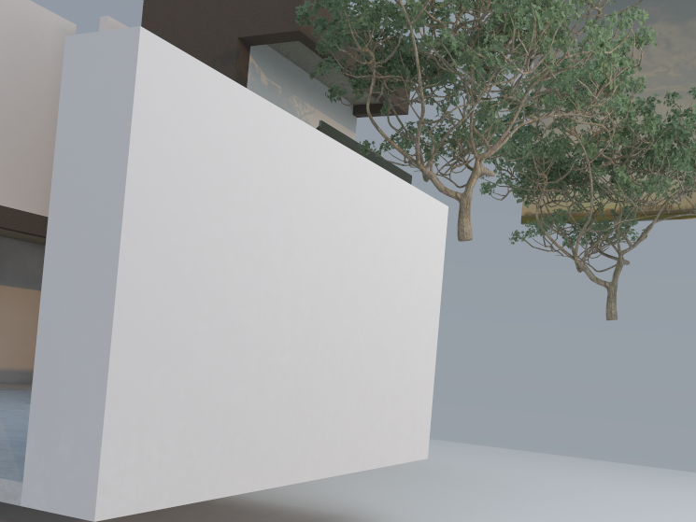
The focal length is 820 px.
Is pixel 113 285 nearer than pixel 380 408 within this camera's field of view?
Yes

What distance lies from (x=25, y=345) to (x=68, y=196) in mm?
9597

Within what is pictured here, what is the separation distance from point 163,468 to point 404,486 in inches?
242

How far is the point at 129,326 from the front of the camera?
13.2 ft

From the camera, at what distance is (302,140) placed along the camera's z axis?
17.8 ft

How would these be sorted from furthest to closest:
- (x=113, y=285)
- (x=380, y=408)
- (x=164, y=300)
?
(x=380, y=408) → (x=164, y=300) → (x=113, y=285)

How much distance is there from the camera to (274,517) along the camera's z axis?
7358mm

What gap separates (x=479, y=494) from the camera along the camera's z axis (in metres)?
9.71

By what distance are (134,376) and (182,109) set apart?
4.57 ft

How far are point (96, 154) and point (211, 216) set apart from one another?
72 centimetres

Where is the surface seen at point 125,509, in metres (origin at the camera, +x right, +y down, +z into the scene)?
(-1.09, 1.22, 3.99)

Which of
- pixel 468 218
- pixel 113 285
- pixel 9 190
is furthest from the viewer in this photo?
pixel 9 190

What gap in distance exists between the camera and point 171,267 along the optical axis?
4288 mm

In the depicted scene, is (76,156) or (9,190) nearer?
(76,156)

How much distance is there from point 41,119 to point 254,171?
9.42 metres

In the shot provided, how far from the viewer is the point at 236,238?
479cm

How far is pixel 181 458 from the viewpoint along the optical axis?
14.3ft

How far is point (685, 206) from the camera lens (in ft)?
64.3

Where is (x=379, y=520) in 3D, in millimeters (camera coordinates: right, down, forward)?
(298, 2452, 7609)

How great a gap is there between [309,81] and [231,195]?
29.6 feet

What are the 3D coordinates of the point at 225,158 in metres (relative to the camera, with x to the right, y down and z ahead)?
(-0.68, -0.57, 4.69)

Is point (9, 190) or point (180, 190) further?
point (9, 190)

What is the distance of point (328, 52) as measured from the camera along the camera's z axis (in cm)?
1194
